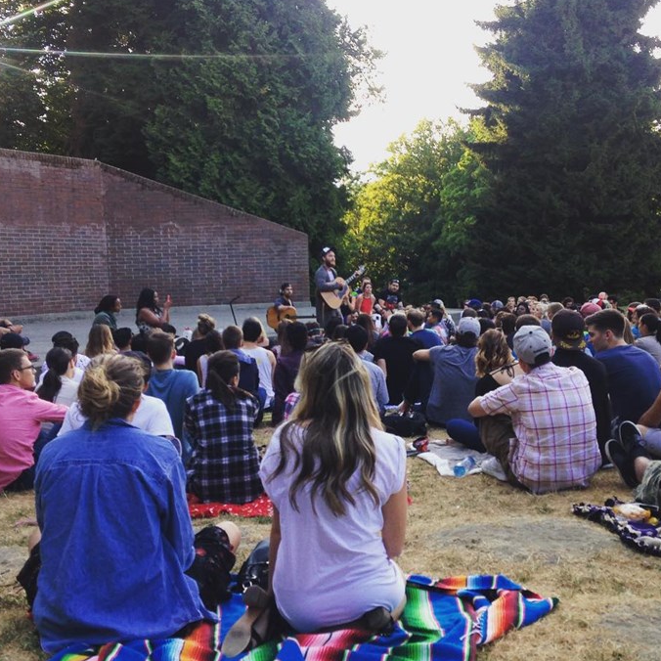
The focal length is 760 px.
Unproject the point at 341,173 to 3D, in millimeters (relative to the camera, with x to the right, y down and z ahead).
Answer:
(352, -4891, 23580)

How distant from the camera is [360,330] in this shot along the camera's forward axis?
8068 mm

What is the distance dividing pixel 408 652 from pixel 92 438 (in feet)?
5.11

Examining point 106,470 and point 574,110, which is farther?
point 574,110

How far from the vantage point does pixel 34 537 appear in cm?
382

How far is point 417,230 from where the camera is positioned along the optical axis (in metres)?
40.8

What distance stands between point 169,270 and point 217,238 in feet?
4.92

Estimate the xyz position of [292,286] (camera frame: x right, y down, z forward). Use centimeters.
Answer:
(-101, -119, 2031)

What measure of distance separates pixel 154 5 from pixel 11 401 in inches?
762

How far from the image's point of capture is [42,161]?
1687 cm

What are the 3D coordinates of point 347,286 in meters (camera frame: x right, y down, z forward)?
(0.36, -0.92, 15.98)

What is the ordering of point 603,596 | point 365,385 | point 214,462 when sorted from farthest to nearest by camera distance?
1. point 214,462
2. point 603,596
3. point 365,385

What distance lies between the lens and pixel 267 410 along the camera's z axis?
991 centimetres

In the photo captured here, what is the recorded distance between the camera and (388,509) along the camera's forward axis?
3064 mm

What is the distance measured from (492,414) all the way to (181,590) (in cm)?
323

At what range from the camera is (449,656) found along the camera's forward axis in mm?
2939

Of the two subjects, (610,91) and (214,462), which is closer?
(214,462)

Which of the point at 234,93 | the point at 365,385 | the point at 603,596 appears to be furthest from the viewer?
the point at 234,93

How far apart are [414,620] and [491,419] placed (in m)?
3.27

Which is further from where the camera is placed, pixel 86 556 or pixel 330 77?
pixel 330 77

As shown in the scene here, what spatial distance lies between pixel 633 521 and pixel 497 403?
4.51 ft

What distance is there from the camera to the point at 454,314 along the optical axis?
2003 centimetres

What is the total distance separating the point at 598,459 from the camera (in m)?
5.90
